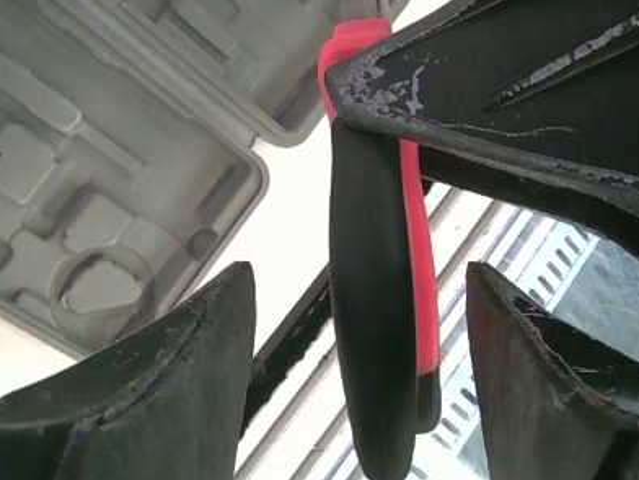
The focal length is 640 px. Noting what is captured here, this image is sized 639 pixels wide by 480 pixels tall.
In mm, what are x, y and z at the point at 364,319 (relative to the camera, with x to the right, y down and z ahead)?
(10, 16, 135)

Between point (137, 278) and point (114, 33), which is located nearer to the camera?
point (114, 33)

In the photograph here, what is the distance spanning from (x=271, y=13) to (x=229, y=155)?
0.244 feet

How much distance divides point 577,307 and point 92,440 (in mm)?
415

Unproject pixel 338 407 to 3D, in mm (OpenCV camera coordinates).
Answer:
(11, 95, 369)

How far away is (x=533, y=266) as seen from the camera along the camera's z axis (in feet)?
1.341

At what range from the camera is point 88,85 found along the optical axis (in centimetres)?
28.8

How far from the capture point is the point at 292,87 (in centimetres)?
32.4

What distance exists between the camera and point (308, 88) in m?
0.322

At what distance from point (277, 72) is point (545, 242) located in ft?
0.691

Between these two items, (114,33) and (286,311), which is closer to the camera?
(114,33)

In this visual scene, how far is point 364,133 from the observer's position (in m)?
0.142

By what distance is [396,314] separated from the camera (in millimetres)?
134

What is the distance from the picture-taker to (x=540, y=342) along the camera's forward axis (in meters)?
0.094

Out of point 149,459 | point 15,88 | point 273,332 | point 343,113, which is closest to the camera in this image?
point 149,459

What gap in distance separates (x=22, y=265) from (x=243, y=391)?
187 mm

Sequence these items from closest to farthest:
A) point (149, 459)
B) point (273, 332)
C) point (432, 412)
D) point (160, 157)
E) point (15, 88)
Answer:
point (149, 459) → point (432, 412) → point (15, 88) → point (160, 157) → point (273, 332)

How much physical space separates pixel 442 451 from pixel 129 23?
302mm

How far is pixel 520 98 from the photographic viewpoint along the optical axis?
12.7cm

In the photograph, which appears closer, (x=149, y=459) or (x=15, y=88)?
(x=149, y=459)

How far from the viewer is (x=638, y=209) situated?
0.117 metres

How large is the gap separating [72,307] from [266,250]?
9.7cm

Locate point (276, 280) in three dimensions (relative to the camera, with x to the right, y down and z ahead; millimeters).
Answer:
(-23, 21, 344)
